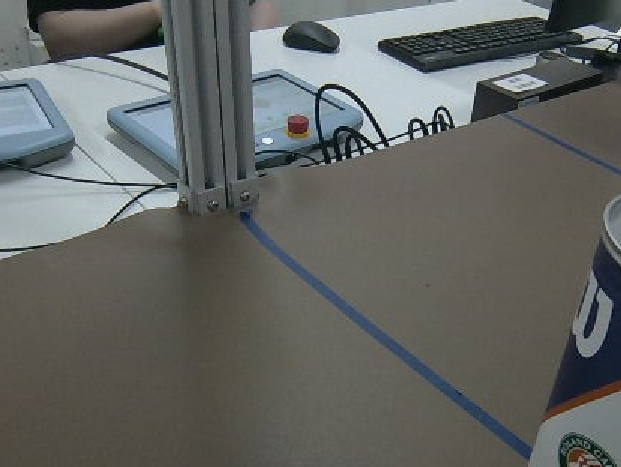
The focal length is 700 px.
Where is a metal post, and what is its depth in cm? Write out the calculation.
Location: (206, 20)
Edges: (171, 90), (251, 83)
Size in the image = √((251 - 171)² + (90 - 83)²) = 80 px
True size ≈ 6.4 cm
Distance from the camera = focal length × true size / size in the image = 700 × 6.4 / 80 = 56.0 cm
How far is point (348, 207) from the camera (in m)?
0.655
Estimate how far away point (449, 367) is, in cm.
49.4
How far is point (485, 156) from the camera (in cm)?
76.8
